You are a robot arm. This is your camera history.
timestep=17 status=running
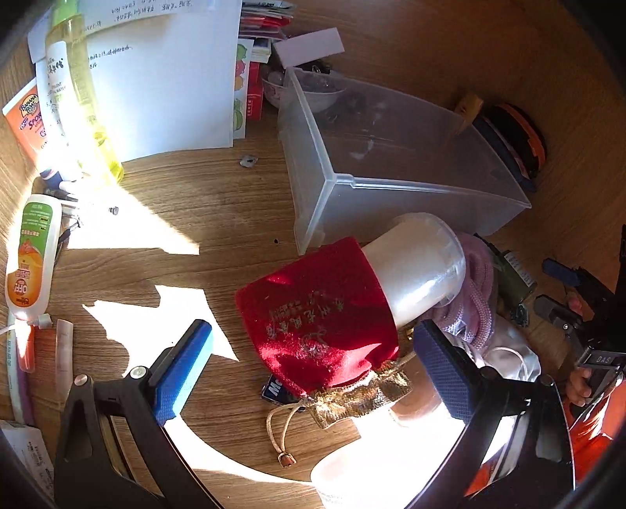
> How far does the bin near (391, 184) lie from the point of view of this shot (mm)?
approximately 123 mm
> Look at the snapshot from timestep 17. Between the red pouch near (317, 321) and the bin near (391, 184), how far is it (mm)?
approximately 82 mm
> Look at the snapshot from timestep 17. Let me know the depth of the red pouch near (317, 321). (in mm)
approximately 113 mm
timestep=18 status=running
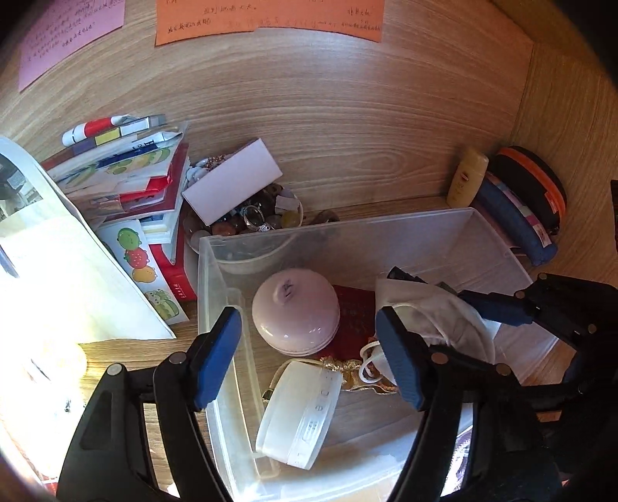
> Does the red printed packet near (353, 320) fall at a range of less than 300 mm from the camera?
yes
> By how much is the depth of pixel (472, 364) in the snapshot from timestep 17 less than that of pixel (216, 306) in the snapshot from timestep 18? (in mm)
71 mm
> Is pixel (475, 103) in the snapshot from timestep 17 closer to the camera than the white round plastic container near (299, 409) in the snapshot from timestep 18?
no
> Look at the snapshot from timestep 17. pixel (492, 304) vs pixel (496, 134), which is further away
pixel (496, 134)
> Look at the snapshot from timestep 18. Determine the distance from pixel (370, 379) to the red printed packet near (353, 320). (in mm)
approximately 51 mm
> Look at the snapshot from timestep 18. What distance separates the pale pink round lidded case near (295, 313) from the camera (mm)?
approximately 152 mm
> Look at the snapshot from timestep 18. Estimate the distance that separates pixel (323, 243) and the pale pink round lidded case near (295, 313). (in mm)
approximately 58 mm
